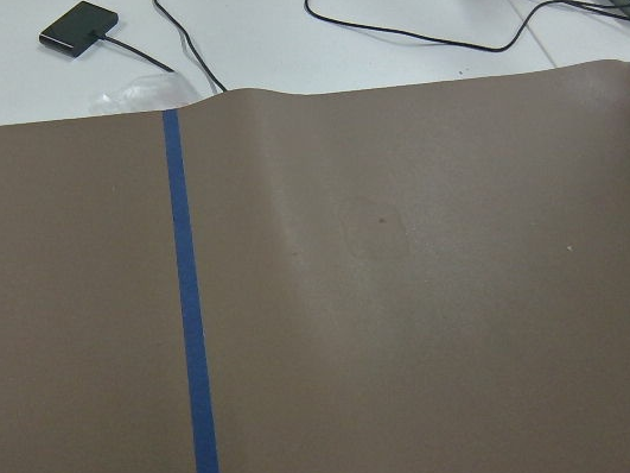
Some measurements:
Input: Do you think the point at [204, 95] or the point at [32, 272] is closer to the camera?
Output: The point at [32, 272]
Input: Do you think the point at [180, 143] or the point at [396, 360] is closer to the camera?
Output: The point at [396, 360]
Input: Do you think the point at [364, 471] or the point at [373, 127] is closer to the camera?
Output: The point at [364, 471]
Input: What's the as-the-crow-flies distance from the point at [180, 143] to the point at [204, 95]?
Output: Approximately 20.1 centimeters
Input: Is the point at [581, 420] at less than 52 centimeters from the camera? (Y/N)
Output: Y
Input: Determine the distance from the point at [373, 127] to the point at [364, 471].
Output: Approximately 22.5 centimeters
